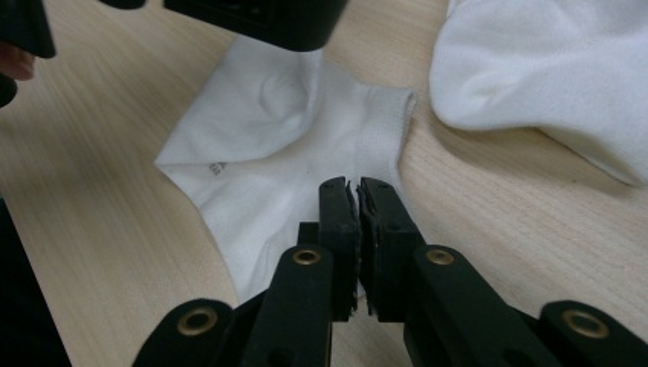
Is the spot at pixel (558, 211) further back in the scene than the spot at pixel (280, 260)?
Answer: Yes
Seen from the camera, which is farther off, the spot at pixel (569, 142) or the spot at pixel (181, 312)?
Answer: The spot at pixel (569, 142)
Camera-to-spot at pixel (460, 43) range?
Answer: 12 cm
